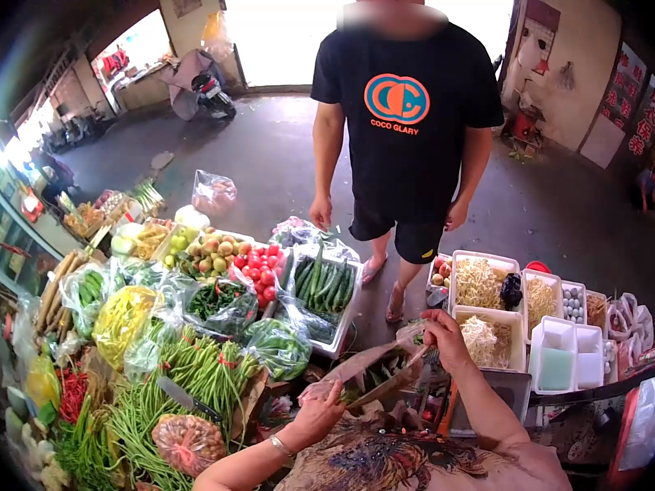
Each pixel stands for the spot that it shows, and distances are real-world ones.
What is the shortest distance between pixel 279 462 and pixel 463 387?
0.356m

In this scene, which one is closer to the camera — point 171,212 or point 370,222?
point 370,222

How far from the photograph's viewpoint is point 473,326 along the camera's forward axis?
0.839 metres

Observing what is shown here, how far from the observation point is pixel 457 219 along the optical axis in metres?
0.807

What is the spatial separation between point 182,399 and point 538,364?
1270 mm

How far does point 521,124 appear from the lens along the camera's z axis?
1968 mm

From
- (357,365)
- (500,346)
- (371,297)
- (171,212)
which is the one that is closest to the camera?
(357,365)

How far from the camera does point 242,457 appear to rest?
308 mm

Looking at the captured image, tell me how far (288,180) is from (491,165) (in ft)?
6.294

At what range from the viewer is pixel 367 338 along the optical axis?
1.461 meters

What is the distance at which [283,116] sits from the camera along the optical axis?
8.833 feet

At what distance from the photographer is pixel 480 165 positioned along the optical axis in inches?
26.57

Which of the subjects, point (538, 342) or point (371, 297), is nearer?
point (538, 342)

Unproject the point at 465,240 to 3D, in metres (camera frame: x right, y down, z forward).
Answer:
(1.032, -0.039, 1.690)

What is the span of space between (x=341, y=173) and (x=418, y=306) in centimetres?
108.3

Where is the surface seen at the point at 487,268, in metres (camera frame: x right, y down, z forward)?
(0.737, 0.107, 0.992)

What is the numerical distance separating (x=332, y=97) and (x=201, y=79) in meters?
3.118

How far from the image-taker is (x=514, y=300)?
0.905 metres

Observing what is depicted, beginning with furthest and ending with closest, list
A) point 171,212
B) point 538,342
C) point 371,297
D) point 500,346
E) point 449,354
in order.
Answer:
point 171,212 → point 371,297 → point 500,346 → point 538,342 → point 449,354

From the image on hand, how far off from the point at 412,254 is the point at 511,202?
1572mm

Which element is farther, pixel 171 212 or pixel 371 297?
pixel 171 212

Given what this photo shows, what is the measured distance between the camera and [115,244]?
54.92 inches

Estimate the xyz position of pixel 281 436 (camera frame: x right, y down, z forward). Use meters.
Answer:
(-0.084, 0.337, 0.345)
